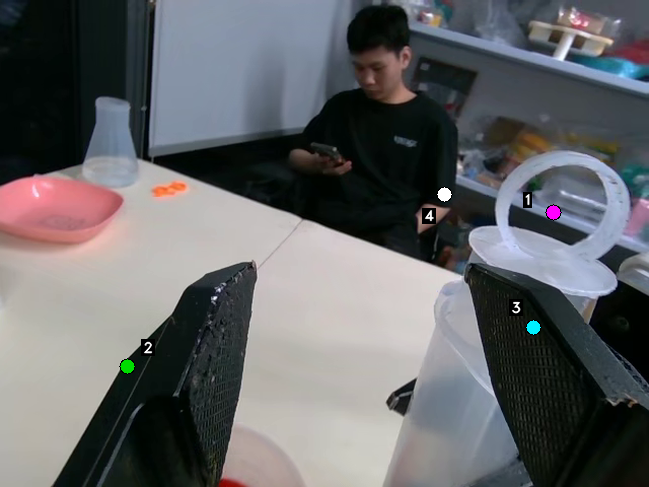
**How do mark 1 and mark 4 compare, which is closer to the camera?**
Mark 4

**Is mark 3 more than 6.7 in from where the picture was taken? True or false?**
False

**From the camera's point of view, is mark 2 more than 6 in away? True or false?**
False

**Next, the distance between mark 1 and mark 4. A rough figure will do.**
About 19 in

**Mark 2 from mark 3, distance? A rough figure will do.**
About 3 in

